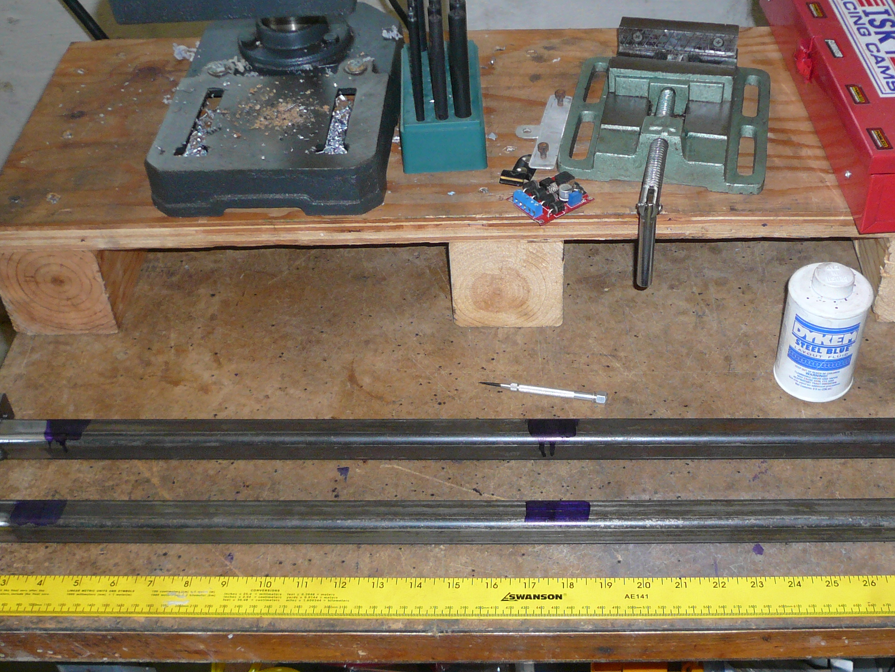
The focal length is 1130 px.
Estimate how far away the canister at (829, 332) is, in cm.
86.0
